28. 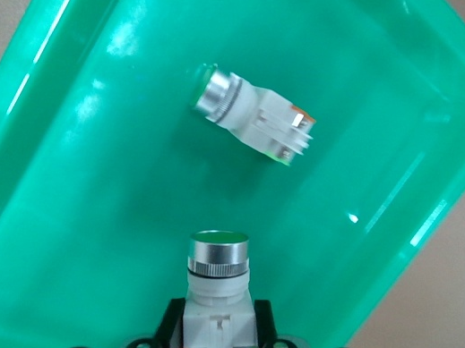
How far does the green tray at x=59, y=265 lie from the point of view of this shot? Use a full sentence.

Looking through the camera, the green tray at x=59, y=265 is about 21.2 cm away.

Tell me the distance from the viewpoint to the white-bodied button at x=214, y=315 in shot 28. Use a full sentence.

The distance from the camera to the white-bodied button at x=214, y=315 in shot 28 is 13.5 cm.

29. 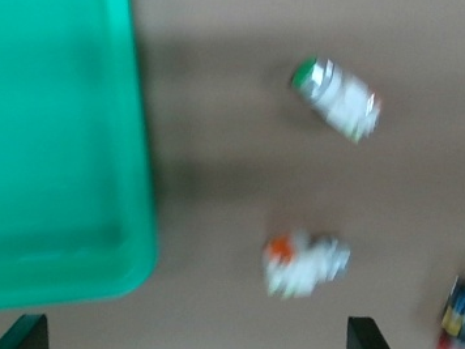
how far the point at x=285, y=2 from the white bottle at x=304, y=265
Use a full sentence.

Measured point to point, the point at x=285, y=2 and the white bottle at x=304, y=265 are 20.3 cm apart.

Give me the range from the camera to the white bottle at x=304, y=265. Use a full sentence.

From the lens, the white bottle at x=304, y=265 is about 40.7 cm away.

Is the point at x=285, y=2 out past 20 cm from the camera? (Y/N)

Y

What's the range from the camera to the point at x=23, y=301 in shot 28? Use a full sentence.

In camera coordinates, the point at x=23, y=301 in shot 28 has a depth of 21.3 cm.

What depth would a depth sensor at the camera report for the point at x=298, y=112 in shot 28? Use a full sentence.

The point at x=298, y=112 in shot 28 is at a depth of 18.7 cm.

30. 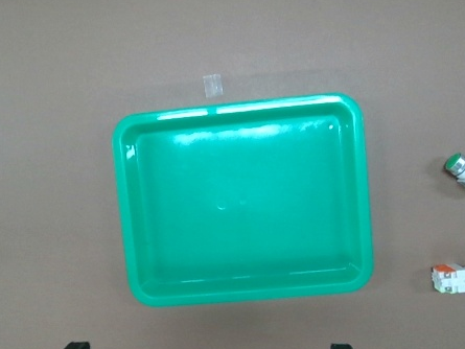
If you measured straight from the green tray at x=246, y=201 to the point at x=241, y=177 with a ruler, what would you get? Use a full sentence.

The segment joining the green tray at x=246, y=201 and the point at x=241, y=177 has a length of 3.6 cm.

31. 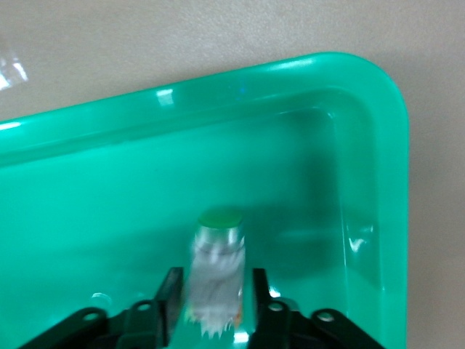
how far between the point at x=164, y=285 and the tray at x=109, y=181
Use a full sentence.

The Euclidean distance from the point at x=164, y=285 to the tray at x=109, y=181 measures 7.0 cm.

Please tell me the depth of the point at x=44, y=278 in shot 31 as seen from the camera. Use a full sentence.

The camera is separated from the point at x=44, y=278 in shot 31 by 19.6 cm.

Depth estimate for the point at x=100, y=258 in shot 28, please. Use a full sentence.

In camera coordinates, the point at x=100, y=258 in shot 28 has a depth of 21.7 cm.

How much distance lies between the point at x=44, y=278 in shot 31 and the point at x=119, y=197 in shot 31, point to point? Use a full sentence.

A straight line from the point at x=44, y=278 in shot 31 to the point at x=119, y=197 in shot 31 would be 9.1 cm long.

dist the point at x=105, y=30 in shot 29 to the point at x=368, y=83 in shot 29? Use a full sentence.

The point at x=105, y=30 in shot 29 and the point at x=368, y=83 in shot 29 sit about 20.0 cm from each other.

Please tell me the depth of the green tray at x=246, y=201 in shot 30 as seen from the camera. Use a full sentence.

Judging by eye, the green tray at x=246, y=201 in shot 30 is 56.4 cm from the camera.

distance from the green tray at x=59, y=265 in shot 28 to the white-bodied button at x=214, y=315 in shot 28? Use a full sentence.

The distance separating the green tray at x=59, y=265 in shot 28 and the white-bodied button at x=214, y=315 in shot 28 is roughly 12.6 cm.

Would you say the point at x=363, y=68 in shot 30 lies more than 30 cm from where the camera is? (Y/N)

Y

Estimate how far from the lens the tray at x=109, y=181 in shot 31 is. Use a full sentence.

The range from the camera to the tray at x=109, y=181 in shot 31 is 16.6 cm.

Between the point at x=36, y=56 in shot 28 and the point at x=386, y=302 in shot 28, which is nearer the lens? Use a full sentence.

The nearer to the camera, of the point at x=386, y=302 in shot 28 and the point at x=36, y=56 in shot 28, is the point at x=36, y=56 in shot 28.

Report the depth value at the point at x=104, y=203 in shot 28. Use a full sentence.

Seen from the camera, the point at x=104, y=203 in shot 28 lies at a depth of 20.7 cm.

